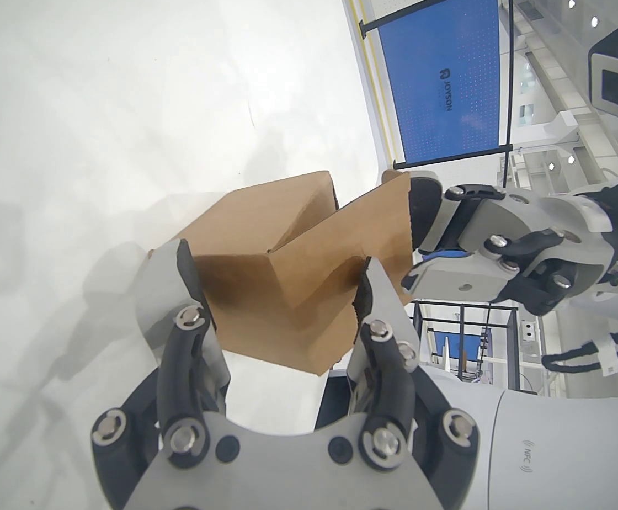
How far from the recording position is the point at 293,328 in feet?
0.37

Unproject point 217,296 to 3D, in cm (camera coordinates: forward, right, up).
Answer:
(12.6, -4.5, -2.0)

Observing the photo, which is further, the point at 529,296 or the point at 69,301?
the point at 529,296

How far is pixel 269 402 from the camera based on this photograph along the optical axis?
0.24 m

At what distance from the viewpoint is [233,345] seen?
14.9cm

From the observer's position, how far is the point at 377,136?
9.853 feet

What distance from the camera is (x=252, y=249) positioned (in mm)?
103

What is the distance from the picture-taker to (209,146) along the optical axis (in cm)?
17.6

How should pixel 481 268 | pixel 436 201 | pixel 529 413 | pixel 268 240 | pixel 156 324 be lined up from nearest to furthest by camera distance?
pixel 156 324, pixel 268 240, pixel 481 268, pixel 436 201, pixel 529 413

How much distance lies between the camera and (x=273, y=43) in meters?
0.24

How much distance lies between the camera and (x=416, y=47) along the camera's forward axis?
7.734 ft

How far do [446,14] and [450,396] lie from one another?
289.4 cm

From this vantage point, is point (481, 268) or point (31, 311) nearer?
point (31, 311)

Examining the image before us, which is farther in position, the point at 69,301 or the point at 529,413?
the point at 529,413

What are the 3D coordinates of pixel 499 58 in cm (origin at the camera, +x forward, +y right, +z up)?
(222.1, 159.4, 164.5)

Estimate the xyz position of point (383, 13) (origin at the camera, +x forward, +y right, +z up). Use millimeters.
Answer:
(2271, 652, 2088)

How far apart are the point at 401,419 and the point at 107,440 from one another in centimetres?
7.5

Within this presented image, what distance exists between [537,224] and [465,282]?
0.208 ft

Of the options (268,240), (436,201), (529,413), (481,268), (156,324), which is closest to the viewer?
(156,324)

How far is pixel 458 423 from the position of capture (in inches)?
2.80

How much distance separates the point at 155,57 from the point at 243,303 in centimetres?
14.8

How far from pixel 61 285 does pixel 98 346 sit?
3.4 cm

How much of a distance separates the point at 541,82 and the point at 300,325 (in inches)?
257.76
